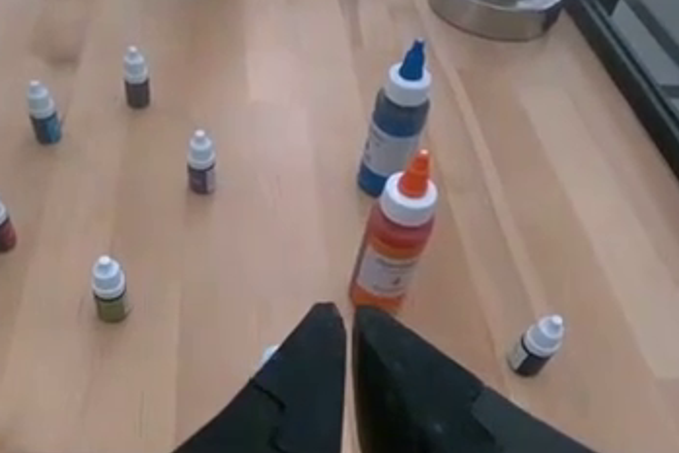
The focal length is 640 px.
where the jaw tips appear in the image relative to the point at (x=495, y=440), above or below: above
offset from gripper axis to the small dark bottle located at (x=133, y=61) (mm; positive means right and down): -123, -14
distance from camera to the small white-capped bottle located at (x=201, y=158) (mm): 424
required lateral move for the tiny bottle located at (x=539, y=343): right
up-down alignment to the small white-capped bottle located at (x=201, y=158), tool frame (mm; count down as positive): 43
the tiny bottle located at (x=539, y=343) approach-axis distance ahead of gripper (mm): 211
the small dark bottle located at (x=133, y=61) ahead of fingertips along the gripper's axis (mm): 399
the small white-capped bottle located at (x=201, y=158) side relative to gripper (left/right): left
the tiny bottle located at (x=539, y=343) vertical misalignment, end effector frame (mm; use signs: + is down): 120
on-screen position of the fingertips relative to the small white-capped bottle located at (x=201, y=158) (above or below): below
